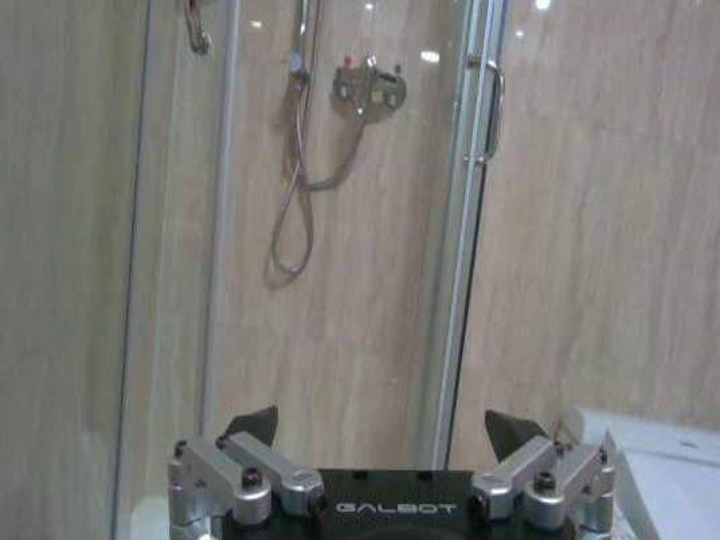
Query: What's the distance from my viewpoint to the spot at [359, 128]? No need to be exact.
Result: ~124 centimeters
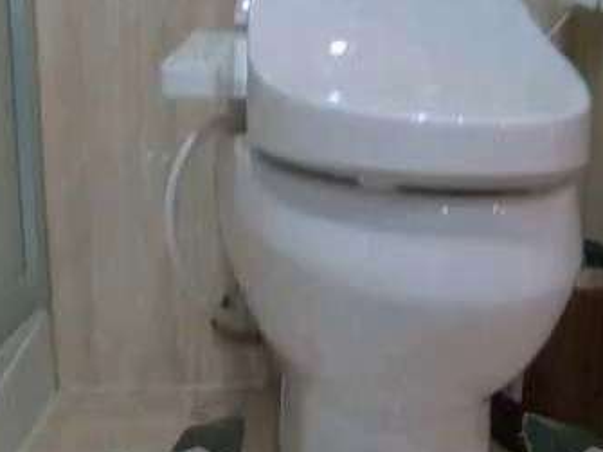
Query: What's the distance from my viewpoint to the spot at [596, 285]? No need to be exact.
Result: ~91 centimeters
